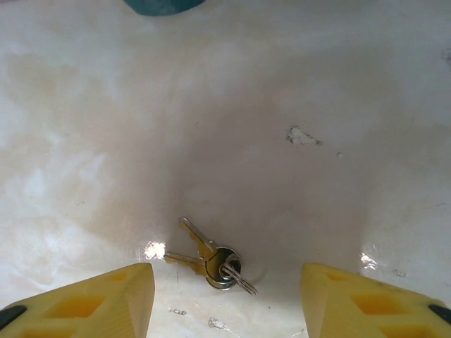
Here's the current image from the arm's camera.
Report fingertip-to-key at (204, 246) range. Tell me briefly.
I estimate 17 mm.

